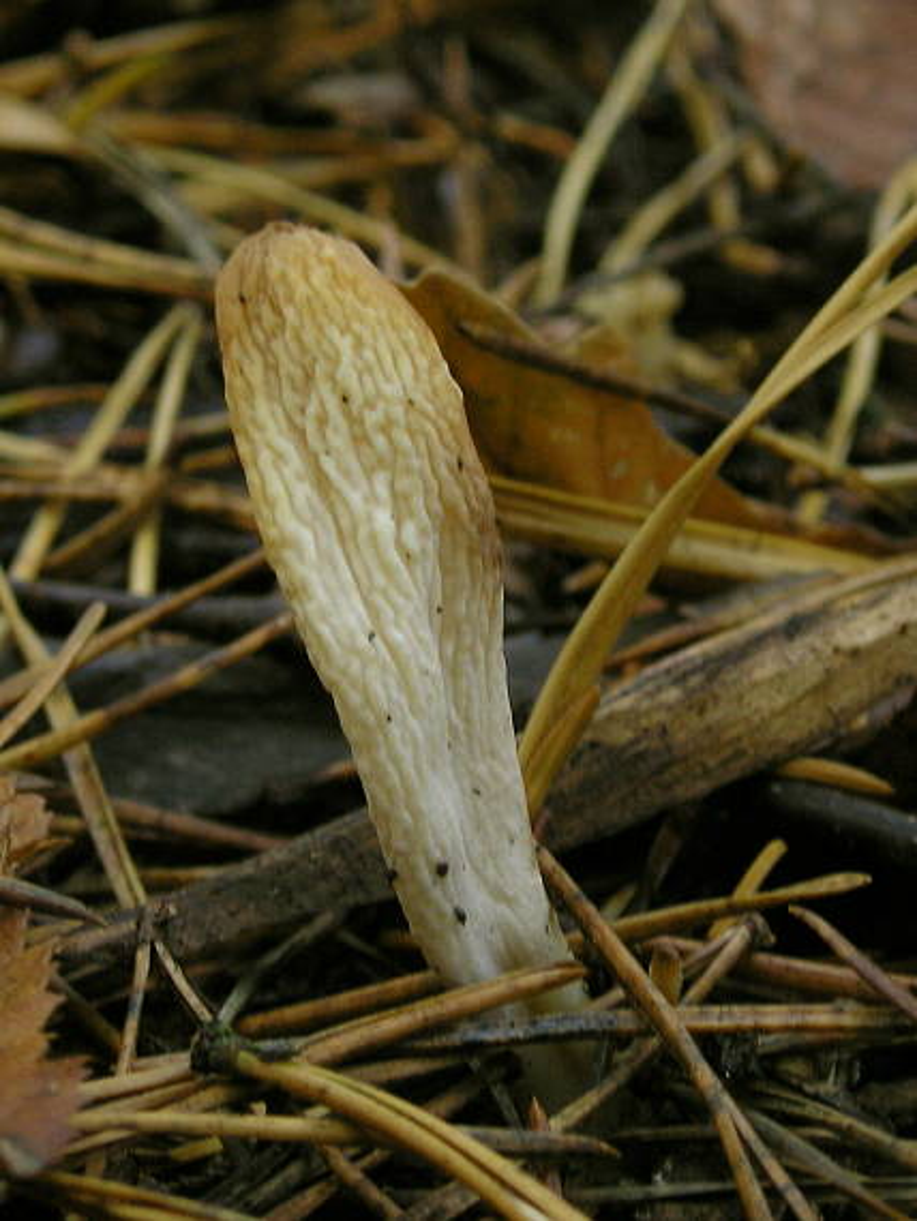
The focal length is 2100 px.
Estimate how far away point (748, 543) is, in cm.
15.9
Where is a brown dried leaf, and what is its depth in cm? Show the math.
Position in the image: (562, 412)
Edges: (403, 288), (776, 528)
Size in pixels = sqrt((776 - 403)**2 + (528 - 288)**2) = 444 px
Real size ~ 3.3 cm
Depth = focal length * real size / size in pixels = 2100 * 3.3 / 444 = 15.6 cm
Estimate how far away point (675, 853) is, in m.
0.141
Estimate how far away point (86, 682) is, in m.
0.157
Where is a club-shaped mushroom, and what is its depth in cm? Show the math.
Position in the image: (391, 583)
Edges: (281, 223), (564, 1091)
Size in pixels = sqrt((564 - 281)**2 + (1091 - 223)**2) = 913 px
Real size ~ 5.4 cm
Depth = focal length * real size / size in pixels = 2100 * 5.4 / 913 = 12.4 cm
